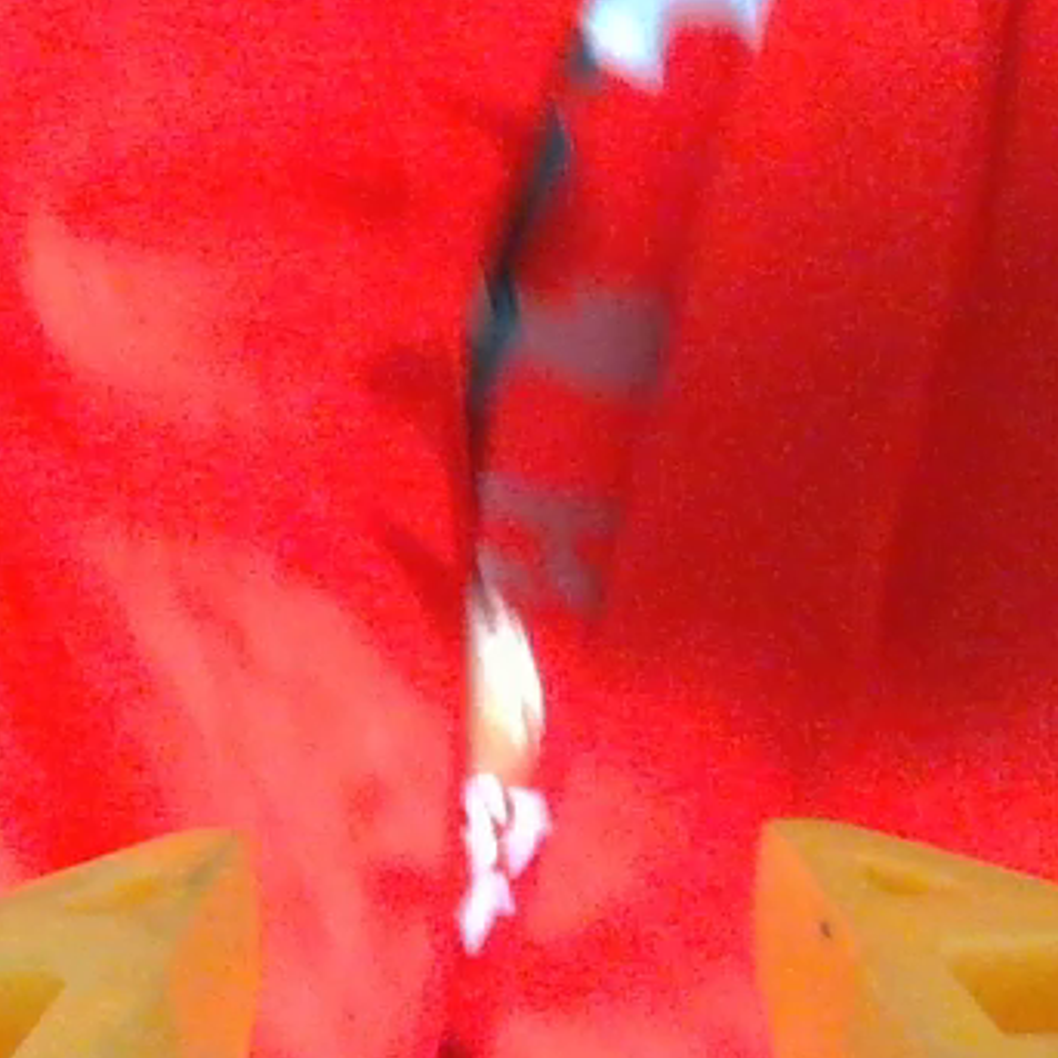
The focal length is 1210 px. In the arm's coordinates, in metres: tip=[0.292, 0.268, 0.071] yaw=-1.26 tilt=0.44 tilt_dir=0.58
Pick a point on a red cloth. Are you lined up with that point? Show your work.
Red cloth: pixel (35, 544)
Spot straight below the gripper: (557, 706)
Gap right in the picture ≈ -0.067 m
Gap up in the picture ≈ 0.020 m
Picture right, in the arm's axes = (cos(yaw), sin(yaw)) = (cos(-1.26), sin(-1.26)) = (0.306, -0.952)
Picture up, in the arm's axes = (-sin(yaw), cos(yaw)) = (0.952, 0.306)
Move = gap right × picture right + gap up × picture up = -0.067 × (0.306, -0.952) + 0.020 × (0.952, 0.306) = (-0.001, 0.070) m
New position = tip + move = (0.292, 0.268) + (-0.001, 0.070) = (0.291, 0.338) m
Length of the move = √((-0.001)² + 0.070²) = 0.070 m
Lined up (within 0.02 m)? 0.070 ≥ 0.02, so no
